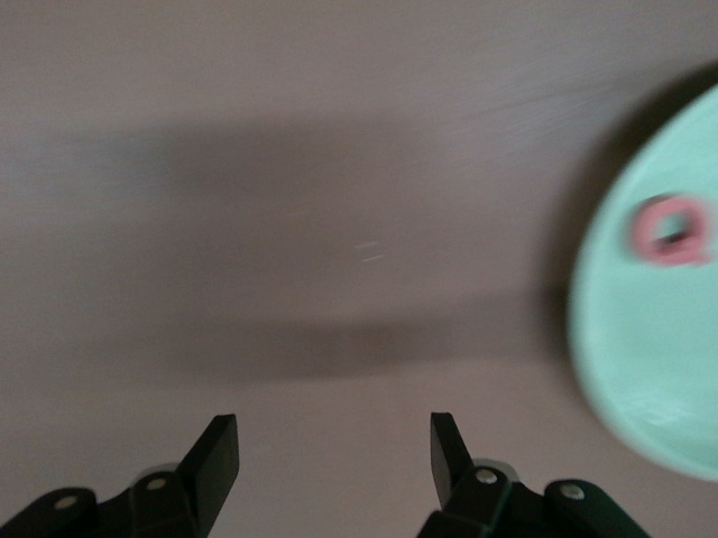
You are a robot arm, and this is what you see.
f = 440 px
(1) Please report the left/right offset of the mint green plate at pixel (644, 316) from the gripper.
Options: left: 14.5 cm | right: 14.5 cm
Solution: right: 14.5 cm
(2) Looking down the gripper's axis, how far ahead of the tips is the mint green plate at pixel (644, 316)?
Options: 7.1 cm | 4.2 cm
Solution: 4.2 cm
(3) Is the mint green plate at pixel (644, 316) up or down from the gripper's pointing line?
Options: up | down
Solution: up
